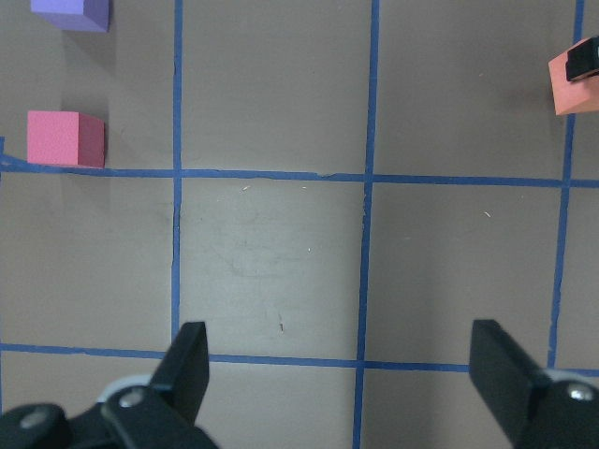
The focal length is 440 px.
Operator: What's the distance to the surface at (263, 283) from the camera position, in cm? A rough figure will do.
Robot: 56 centimeters.
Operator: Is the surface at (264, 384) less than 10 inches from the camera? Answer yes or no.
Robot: No.
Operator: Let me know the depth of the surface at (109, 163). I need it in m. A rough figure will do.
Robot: 0.55 meters.
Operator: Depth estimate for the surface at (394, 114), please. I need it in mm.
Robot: 533 millimeters.
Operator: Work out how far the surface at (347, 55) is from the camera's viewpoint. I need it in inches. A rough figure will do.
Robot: 21 inches.
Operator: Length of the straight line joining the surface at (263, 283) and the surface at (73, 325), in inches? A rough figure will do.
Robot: 10 inches.
